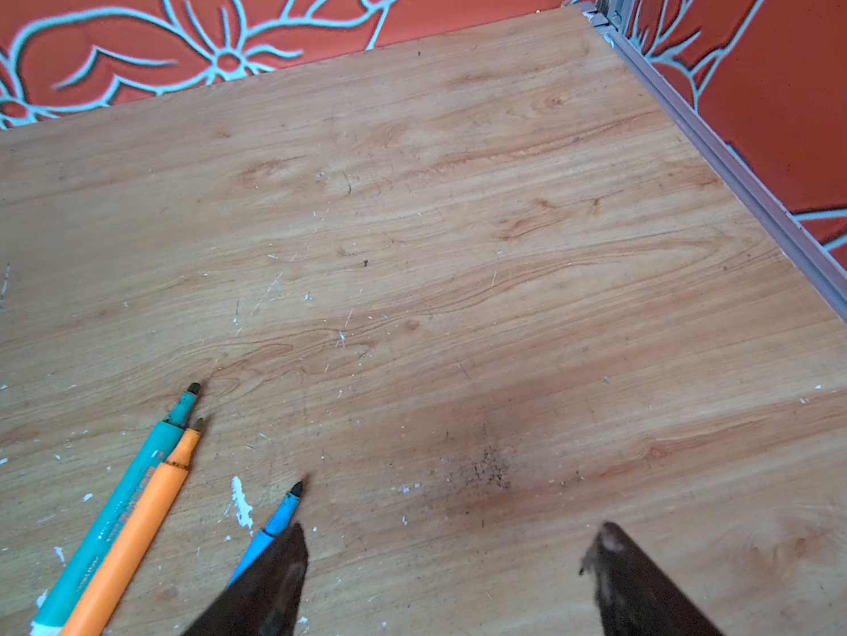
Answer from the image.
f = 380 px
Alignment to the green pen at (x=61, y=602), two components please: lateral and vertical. 18.4 centimetres left and 10.4 centimetres down
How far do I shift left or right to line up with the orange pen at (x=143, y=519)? 15.7 centimetres left
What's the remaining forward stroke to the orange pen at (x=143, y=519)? 7.3 centimetres
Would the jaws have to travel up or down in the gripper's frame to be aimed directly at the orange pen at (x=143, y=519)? down
